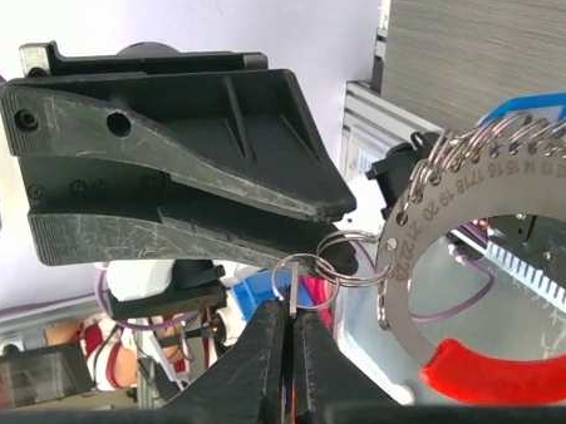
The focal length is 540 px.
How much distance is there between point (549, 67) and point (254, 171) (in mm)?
491

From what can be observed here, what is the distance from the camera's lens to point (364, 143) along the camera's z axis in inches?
34.55

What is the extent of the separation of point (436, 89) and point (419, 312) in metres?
0.332

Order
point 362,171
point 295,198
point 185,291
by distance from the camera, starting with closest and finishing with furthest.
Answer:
point 295,198 < point 185,291 < point 362,171

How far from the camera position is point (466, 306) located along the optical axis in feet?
2.252

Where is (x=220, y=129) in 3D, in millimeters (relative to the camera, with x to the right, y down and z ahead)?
(-21, -28, 188)

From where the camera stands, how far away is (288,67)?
83.7cm

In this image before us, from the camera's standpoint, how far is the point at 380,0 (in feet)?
2.705

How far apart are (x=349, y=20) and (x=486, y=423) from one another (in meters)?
0.872

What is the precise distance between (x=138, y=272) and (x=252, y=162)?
1.351 ft

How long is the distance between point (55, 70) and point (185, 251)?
8.1 centimetres

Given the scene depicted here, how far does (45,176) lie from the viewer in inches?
7.85

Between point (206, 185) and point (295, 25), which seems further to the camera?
point (295, 25)

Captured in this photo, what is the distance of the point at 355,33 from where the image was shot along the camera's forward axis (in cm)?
85.9

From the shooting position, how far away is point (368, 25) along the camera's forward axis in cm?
86.1

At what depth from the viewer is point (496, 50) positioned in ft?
1.979

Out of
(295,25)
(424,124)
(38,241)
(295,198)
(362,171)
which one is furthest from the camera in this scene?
(362,171)

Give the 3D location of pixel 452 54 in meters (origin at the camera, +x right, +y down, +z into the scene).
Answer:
(0.208, -0.192, 0.668)

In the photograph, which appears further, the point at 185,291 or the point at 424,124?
the point at 424,124

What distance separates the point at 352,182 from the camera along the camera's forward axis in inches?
36.41

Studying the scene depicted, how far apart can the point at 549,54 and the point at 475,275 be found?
0.283 m

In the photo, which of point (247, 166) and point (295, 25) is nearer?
point (247, 166)

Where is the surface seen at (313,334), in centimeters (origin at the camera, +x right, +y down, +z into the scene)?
(0.6, 2.5, 11.0)
